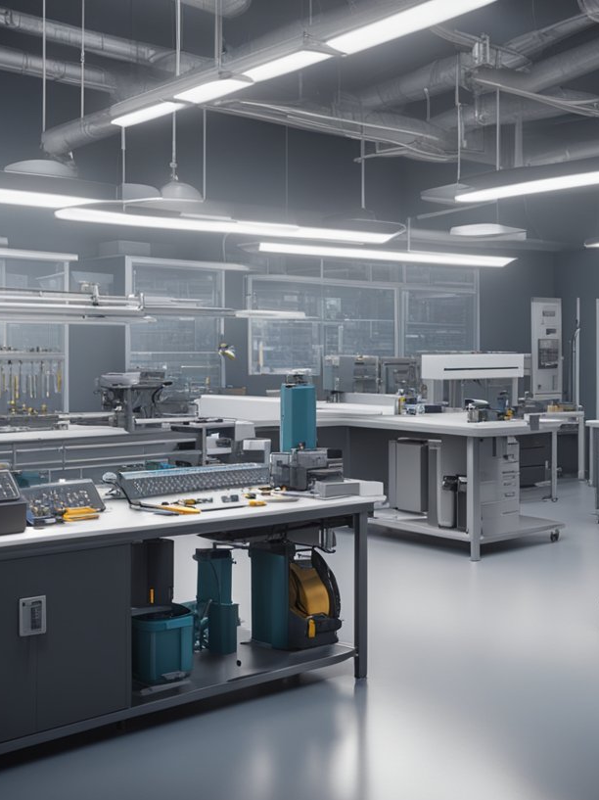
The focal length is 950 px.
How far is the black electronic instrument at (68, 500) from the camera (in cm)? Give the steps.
Opposite edges: (26, 507), (101, 497)
Physical size ≈ 27.9 cm
Size in the image = √((101 − 26)² + (507 − 497)²) = 76 px
Depth = focal length × physical size / size in the image = 950 × 27.9 / 76 = 348.8 cm
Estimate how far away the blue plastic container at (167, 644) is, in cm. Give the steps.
Opposite edges: (163, 605), (163, 684)
Physical size ≈ 29.3 cm
Size in the image = 684 − 605 = 79 px
Depth = focal length × physical size / size in the image = 950 × 29.3 / 79 = 352.3 cm
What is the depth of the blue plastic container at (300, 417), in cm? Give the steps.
Opposite edges: (297, 384), (297, 448)
Physical size ≈ 30.9 cm
Size in the image = 448 − 384 = 64 px
Depth = focal length × physical size / size in the image = 950 × 30.9 / 64 = 458.7 cm
